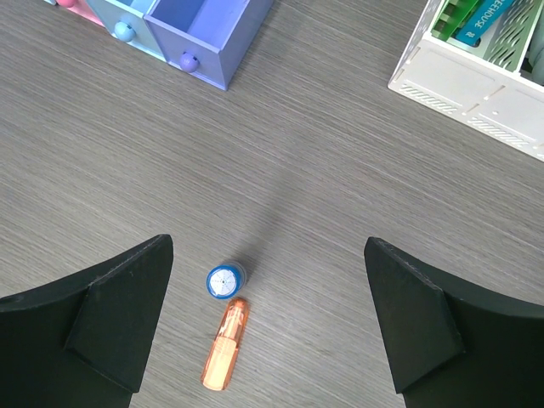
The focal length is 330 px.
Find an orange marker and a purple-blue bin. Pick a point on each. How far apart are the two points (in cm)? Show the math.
Orange marker: pixel (224, 354), depth: about 31.3 cm
Purple-blue bin: pixel (212, 25), depth: about 36.8 cm
Gap across the image: about 34.3 cm
Depth gap = 36.8 - 31.3 = 5.5 cm
Total distance = sqrt(gap across the image^2 + depth gap^2) = sqrt(34.3^2 + 5.5^2) = 34.7 cm
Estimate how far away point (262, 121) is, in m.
0.358
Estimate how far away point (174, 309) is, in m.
0.331
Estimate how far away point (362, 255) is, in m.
0.340
